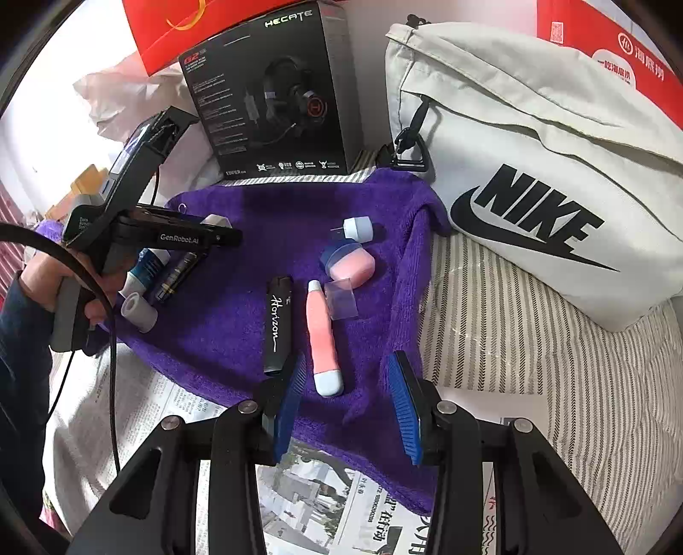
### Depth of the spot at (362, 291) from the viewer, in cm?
19.9

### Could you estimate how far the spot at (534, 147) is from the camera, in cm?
12.4

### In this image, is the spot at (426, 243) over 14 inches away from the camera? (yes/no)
no

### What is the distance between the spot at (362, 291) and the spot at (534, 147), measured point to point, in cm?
16.8

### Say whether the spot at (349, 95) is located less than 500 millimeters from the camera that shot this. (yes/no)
yes

